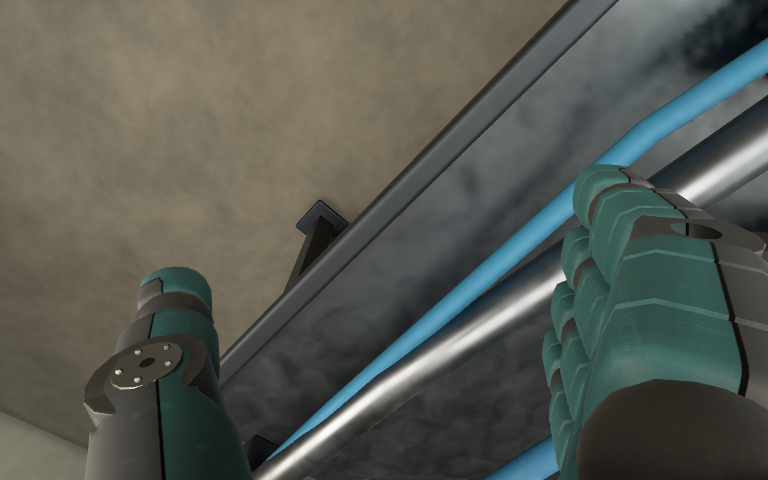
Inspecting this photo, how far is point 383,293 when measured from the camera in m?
0.523

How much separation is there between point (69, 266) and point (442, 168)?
62.29 inches

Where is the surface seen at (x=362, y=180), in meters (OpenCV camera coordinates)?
(-0.074, -0.204, 1.252)

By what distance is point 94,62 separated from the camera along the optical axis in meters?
1.081

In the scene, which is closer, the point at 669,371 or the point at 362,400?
the point at 669,371

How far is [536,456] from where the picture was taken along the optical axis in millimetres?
440

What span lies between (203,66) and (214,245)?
0.604 m

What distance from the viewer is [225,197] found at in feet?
4.163

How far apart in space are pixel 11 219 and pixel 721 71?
1.885 metres

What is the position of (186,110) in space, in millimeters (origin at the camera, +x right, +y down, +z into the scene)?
(-619, -406, 1144)

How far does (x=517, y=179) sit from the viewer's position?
45.4cm

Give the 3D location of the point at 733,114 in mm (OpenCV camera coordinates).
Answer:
(407, -146, 425)

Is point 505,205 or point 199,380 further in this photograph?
point 505,205

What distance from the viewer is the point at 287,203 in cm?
128.3

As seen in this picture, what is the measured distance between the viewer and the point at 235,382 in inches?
23.32

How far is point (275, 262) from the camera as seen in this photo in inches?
54.49

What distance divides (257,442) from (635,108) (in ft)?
2.443

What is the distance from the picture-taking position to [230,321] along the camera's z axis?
1.499 m

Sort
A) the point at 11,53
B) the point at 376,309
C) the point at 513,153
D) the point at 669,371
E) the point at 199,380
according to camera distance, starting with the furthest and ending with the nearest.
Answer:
1. the point at 11,53
2. the point at 376,309
3. the point at 513,153
4. the point at 199,380
5. the point at 669,371

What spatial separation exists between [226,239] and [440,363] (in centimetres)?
112.6

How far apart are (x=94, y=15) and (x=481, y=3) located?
1095 mm

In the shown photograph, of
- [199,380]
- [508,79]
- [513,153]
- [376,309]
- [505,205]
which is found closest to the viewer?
[199,380]

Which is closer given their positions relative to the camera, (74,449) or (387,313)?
(387,313)
